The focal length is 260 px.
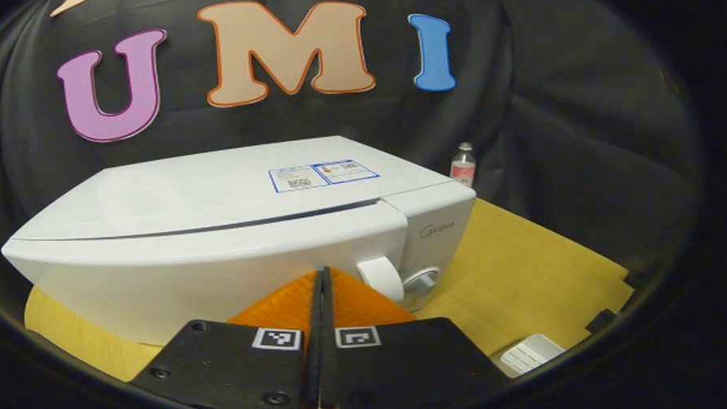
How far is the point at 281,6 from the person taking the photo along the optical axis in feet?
1.110

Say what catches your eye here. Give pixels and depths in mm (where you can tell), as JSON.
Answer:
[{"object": "wooden table", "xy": [522, 268]}, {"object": "control knob", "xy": [422, 281], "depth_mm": 208}]

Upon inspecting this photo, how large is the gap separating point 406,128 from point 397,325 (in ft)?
1.960

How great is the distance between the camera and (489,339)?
263 millimetres

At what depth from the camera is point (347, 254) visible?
14.4 cm

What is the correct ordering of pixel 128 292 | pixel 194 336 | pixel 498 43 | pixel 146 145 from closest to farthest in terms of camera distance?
pixel 194 336, pixel 128 292, pixel 146 145, pixel 498 43

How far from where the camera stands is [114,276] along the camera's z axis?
9.1 centimetres

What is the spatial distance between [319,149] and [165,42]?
0.398 metres

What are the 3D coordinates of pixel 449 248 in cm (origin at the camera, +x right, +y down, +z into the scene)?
(7.6, 4.4, 21.4)

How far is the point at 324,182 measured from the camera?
194 millimetres

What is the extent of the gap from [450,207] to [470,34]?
710 millimetres

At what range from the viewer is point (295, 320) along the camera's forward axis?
0.306ft

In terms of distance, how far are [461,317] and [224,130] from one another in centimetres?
54.3

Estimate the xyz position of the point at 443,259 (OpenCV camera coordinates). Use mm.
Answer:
(73, 56, 220)

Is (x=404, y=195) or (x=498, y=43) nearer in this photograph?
(x=404, y=195)

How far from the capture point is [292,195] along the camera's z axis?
172 millimetres

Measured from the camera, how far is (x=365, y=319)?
9.9cm

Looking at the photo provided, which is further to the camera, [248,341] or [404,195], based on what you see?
[404,195]
